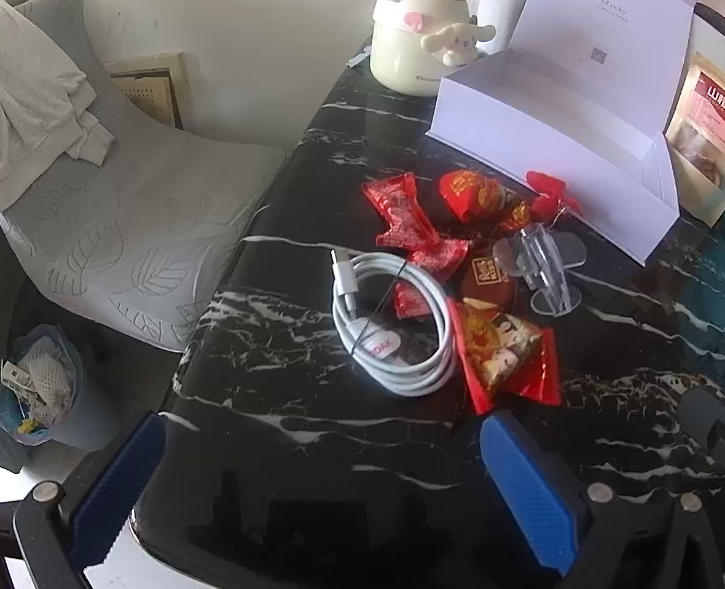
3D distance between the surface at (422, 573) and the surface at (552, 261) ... 186 mm.
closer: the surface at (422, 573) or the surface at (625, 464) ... The surface at (422, 573).
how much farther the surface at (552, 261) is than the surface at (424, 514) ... 70 mm.
